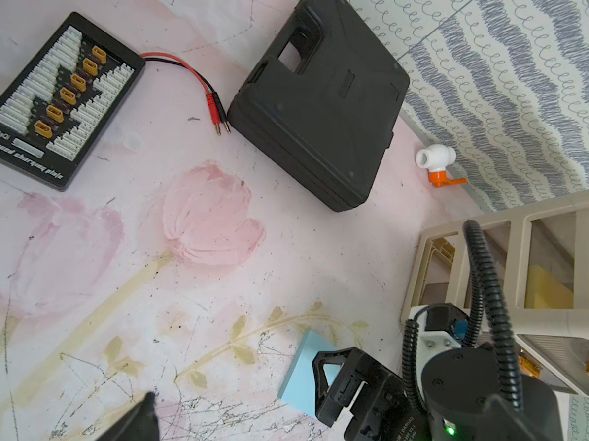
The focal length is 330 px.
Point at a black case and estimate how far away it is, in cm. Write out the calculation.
Position in the image: (318, 114)
Endpoints: (270, 45), (389, 144)
Apparent size = √((389 - 270)² + (144 - 45)²) = 155 px
Actual size ≈ 18.6 cm
Depth = focal length · actual size / apparent size = 330 · 18.6 / 155 = 39.6 cm
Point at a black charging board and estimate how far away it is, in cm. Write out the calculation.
Position in the image: (39, 129)
Endpoints: (13, 167), (107, 33)
Apparent size = √((107 - 13)² + (167 - 33)²) = 164 px
Actual size ≈ 14.3 cm
Depth = focal length · actual size / apparent size = 330 · 14.3 / 164 = 28.8 cm
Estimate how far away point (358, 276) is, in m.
0.46
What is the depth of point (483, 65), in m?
0.49
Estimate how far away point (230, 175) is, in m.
0.38
